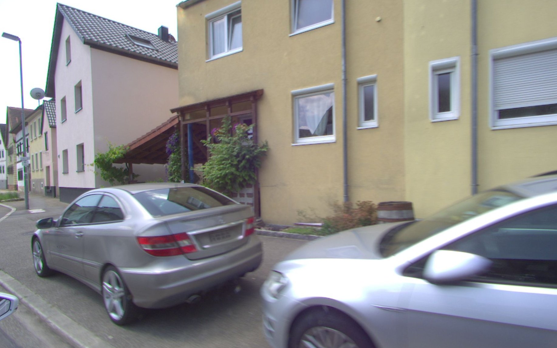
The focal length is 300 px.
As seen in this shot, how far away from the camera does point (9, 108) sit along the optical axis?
4289 cm

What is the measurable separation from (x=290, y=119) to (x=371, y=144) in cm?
221

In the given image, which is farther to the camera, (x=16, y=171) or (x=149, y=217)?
(x=16, y=171)

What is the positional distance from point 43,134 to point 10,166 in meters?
25.8

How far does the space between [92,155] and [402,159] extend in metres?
12.7

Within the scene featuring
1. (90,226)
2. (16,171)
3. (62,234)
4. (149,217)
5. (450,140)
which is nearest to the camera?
(149,217)

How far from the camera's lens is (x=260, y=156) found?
8.32 metres

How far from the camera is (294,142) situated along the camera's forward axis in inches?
309

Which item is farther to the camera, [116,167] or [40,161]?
[40,161]

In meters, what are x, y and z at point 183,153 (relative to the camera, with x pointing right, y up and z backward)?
(-3.09, 0.64, -9.82)

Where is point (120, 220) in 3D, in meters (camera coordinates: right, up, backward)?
(-1.69, -0.48, -3.20)

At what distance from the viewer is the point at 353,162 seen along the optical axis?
22.7 feet

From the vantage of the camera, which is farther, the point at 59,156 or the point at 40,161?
the point at 40,161

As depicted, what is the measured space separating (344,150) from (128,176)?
423 inches

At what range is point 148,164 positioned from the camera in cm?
1440

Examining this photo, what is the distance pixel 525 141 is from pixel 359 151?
298 centimetres

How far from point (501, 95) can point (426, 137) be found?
1.43 m

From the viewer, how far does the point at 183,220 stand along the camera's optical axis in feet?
9.69

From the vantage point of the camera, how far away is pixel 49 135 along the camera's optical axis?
24276mm

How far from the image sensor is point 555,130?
5.06 m

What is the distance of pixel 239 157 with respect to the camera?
8104 millimetres

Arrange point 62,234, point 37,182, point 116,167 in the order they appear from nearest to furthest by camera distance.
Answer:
point 62,234, point 116,167, point 37,182

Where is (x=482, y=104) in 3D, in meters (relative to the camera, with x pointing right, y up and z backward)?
(3.83, 1.25, -5.60)
